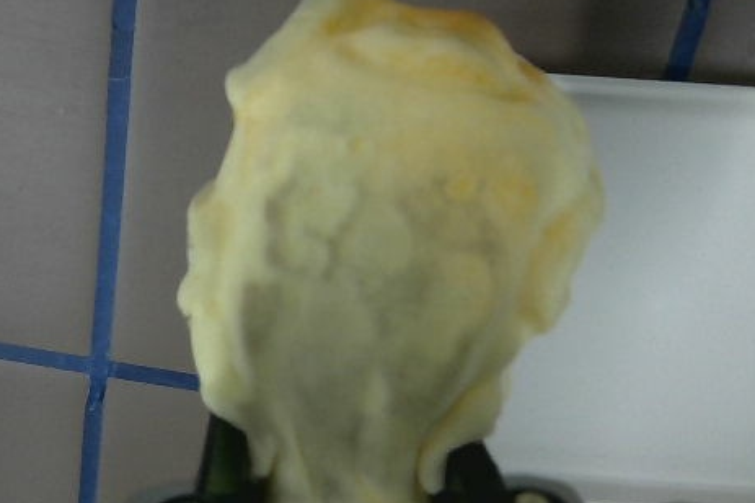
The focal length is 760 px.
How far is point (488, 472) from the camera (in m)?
0.125
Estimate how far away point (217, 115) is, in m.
0.342
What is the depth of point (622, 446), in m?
0.384
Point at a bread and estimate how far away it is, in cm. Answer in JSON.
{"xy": [390, 270], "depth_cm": 12.7}
